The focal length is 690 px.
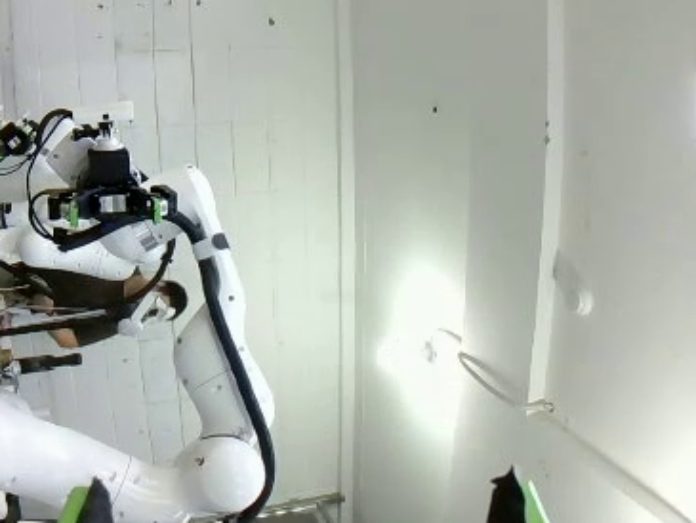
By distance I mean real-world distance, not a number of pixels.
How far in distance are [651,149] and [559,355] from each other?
864mm

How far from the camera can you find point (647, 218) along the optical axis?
6.768ft

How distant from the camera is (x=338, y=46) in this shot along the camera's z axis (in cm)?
376.4

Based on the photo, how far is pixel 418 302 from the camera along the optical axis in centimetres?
343.6

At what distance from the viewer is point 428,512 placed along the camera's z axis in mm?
3429

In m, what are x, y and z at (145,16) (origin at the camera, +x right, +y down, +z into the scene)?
(-1.005, -1.277, 3.305)

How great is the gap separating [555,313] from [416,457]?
4.427 feet

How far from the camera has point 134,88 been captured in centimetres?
335.3

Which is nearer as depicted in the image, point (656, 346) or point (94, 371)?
point (656, 346)

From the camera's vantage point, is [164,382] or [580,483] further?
[164,382]

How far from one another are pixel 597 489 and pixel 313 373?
7.036ft

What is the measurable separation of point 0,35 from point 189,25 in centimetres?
97.5

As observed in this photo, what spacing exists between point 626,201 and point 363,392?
2.280 metres

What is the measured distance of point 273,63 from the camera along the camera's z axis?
11.914 feet

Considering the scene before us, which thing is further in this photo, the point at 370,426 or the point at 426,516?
the point at 370,426

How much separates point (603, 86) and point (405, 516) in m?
2.526

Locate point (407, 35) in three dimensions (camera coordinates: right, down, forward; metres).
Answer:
(0.304, -1.099, 3.254)

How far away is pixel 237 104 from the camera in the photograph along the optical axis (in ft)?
11.805

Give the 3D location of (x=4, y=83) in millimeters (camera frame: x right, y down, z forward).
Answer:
(-1673, -918, 3065)

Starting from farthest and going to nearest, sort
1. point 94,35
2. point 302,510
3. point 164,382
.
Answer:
point 302,510
point 164,382
point 94,35

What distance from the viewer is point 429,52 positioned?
308.9 centimetres

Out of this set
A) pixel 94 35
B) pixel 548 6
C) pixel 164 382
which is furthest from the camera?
pixel 164 382

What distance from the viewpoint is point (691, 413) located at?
6.281 ft
